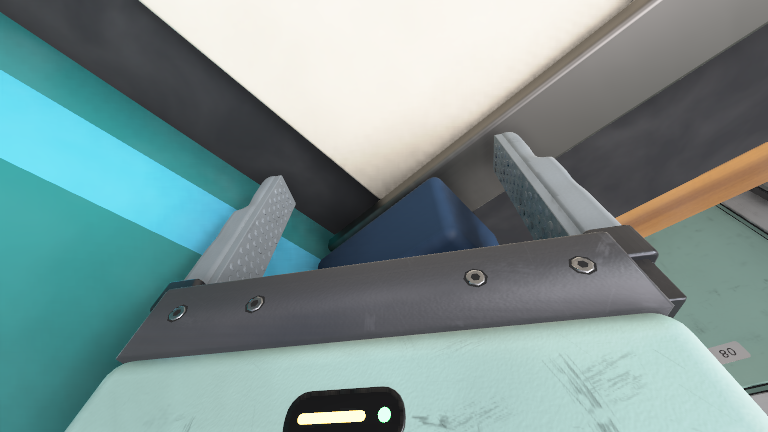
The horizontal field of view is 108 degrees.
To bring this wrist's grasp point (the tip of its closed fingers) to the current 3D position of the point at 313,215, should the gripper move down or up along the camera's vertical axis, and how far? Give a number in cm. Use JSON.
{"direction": "down", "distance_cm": 2.3}

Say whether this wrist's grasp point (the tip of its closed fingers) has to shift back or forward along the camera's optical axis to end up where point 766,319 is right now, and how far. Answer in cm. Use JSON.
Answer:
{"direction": "forward", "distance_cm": 19.9}

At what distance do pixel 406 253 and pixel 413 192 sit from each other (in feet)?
0.121

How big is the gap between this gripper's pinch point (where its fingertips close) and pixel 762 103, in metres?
0.217

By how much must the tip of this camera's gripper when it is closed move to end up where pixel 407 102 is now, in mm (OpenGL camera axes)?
(11, 36, 3)

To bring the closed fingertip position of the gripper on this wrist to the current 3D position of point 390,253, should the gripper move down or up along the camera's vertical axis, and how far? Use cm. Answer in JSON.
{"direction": "down", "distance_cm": 4.0}

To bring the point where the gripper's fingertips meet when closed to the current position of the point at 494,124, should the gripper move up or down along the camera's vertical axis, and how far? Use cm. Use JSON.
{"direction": "up", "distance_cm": 2.4}

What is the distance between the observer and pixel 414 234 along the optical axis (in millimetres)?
123

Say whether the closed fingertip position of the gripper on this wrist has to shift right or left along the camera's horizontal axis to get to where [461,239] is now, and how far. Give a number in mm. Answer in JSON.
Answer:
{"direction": "right", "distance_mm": 30}

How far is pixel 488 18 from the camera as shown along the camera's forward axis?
126 mm

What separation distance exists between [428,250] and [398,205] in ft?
0.128

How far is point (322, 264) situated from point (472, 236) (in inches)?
3.63

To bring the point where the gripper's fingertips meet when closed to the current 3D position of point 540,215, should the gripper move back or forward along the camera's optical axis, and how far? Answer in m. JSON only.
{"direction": "back", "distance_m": 0.054}

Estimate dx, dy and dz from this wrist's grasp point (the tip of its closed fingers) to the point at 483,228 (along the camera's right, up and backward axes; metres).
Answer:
(0.052, -0.030, -0.001)

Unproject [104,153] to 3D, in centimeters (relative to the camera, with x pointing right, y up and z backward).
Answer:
(-12.3, 2.7, -12.4)

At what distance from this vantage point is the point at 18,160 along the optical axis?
0.101m

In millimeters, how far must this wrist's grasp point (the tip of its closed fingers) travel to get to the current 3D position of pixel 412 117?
33

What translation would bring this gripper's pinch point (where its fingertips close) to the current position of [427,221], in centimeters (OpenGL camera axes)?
(1.8, -2.6, 2.9)

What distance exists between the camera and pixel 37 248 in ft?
0.302

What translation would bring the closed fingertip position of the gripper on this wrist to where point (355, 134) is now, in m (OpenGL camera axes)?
(-0.017, 0.022, -0.007)
